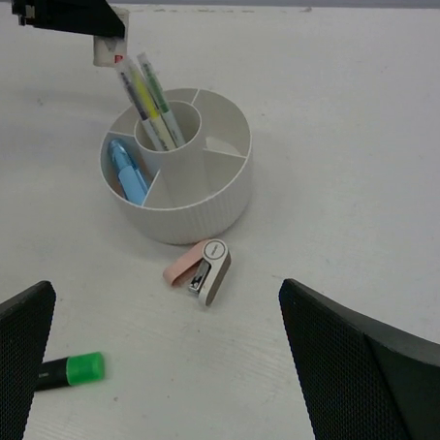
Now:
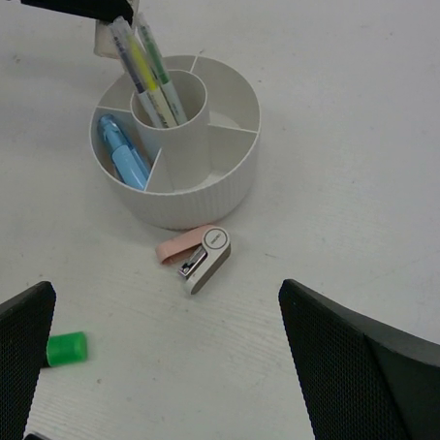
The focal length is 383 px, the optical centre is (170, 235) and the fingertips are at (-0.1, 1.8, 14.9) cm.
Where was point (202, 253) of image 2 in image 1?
[206, 265]
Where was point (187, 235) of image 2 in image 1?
[192, 251]
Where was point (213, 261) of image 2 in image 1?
[217, 271]
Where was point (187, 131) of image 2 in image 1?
[184, 153]
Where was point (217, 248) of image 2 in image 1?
[217, 258]
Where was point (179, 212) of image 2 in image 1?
[180, 227]
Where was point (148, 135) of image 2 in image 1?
[149, 157]
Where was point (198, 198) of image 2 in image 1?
[196, 212]
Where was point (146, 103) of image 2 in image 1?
[149, 129]
